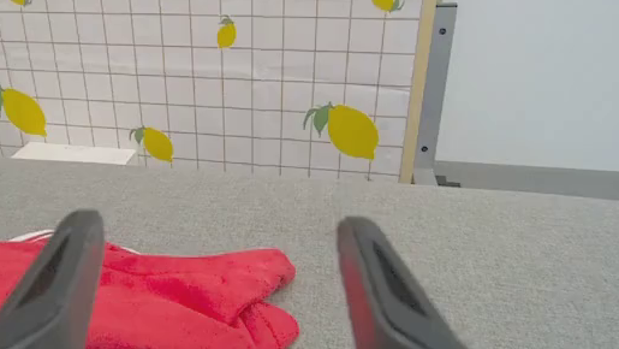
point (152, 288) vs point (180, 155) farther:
point (180, 155)
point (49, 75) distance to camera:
97.6 centimetres
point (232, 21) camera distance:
91.4 centimetres
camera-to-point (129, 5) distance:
91.3 centimetres
